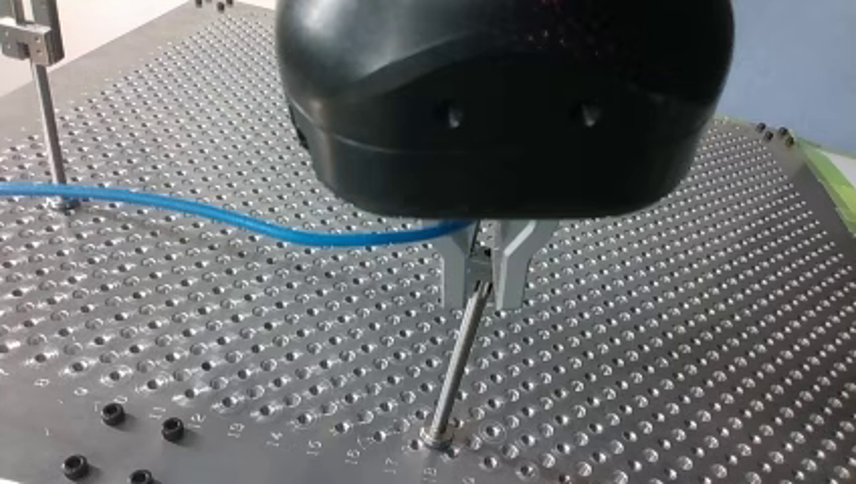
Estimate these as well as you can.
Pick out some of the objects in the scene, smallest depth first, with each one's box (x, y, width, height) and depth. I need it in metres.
- black screw: [101, 403, 24, 23]; 0.302 m
- black screw: [162, 417, 24, 25]; 0.303 m

